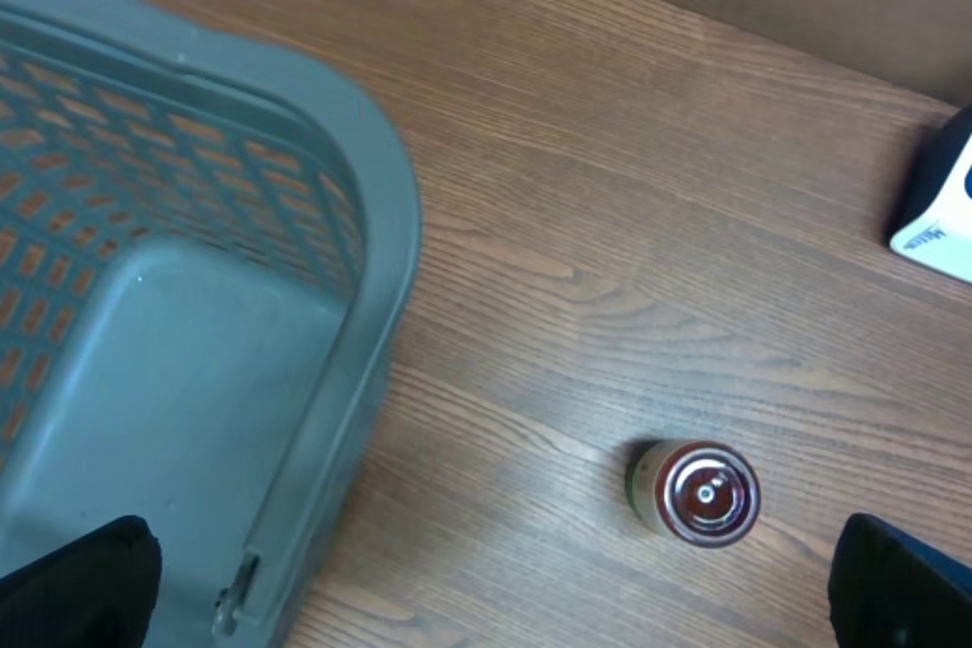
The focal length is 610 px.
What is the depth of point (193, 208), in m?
0.37
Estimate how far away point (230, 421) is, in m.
0.44
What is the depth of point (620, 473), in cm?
45.1
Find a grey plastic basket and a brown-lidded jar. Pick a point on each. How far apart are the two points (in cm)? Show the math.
Grey plastic basket: at (148, 204), depth ≈ 39.0 cm
Brown-lidded jar: at (691, 478), depth ≈ 36.4 cm
Difference across the image ≈ 38.2 cm
Depth difference = 39.0 - 36.4 = 2.6 cm
Straight-line distance = √(difference across the image² + depth difference²) = √(38.2² + 2.6²) = 38.3 cm
